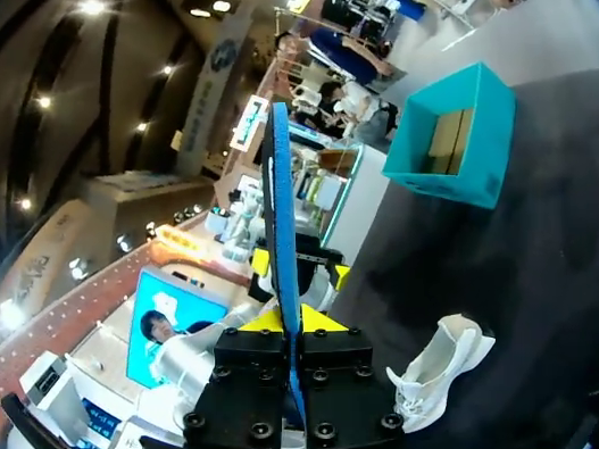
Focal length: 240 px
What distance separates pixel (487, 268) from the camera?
About 0.36 m from the camera.
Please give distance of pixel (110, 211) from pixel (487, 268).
Around 5.67 m.
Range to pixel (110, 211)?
Somewhere near 3.94 m.
